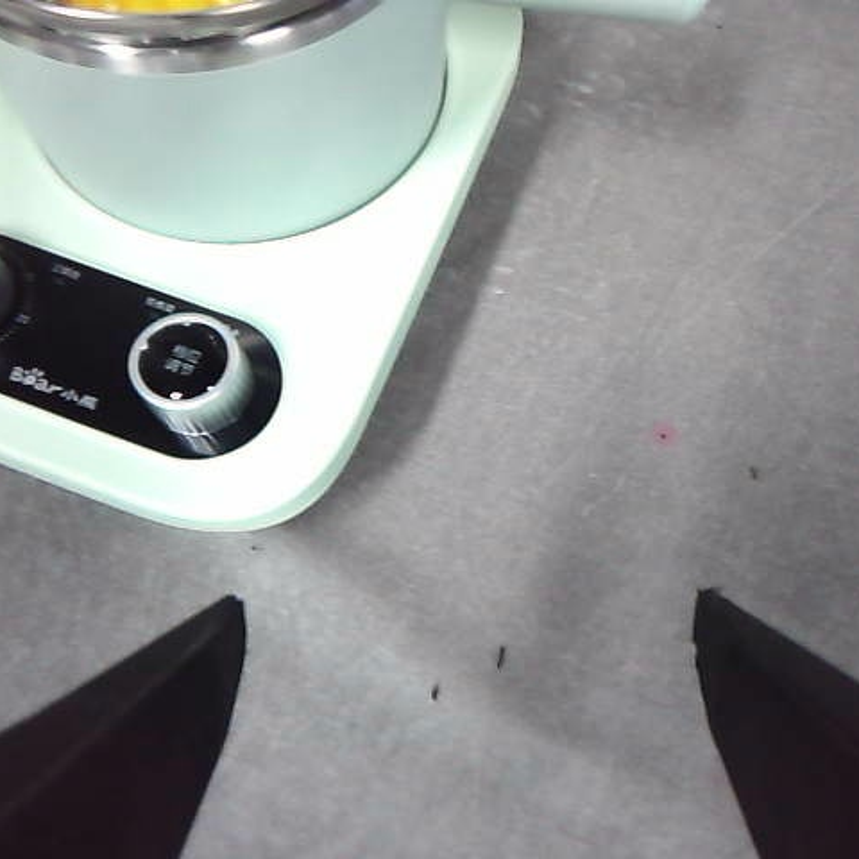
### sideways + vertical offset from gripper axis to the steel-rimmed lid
Correction is 6.6cm left and 8.9cm up.

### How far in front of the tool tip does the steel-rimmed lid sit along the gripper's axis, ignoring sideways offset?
11.8cm from the fingertips.

